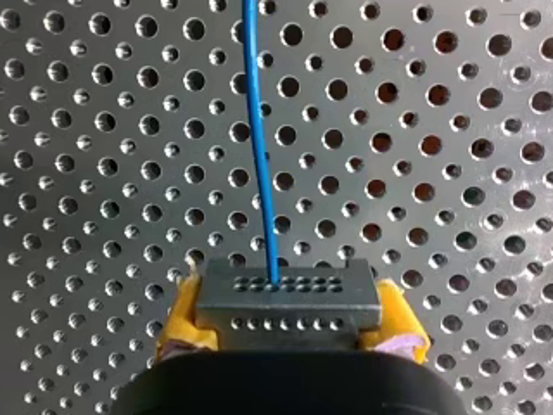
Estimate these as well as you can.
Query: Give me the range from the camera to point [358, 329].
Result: Around 114 mm.
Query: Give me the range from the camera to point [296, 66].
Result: Around 214 mm.
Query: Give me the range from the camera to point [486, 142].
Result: Around 216 mm.
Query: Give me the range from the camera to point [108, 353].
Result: Around 265 mm.
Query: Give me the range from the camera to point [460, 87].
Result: Around 208 mm.
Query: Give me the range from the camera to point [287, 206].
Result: Around 231 mm.
